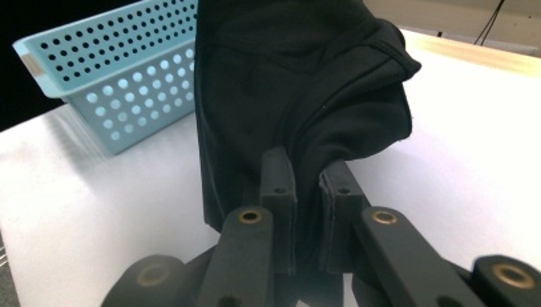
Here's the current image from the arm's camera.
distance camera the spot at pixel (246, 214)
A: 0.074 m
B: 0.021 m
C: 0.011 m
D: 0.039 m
A
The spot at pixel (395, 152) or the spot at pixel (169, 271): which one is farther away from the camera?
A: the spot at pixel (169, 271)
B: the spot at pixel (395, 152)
B
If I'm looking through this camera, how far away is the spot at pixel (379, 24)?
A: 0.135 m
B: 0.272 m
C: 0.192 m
A
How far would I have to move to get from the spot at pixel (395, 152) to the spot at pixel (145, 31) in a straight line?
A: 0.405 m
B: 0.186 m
A
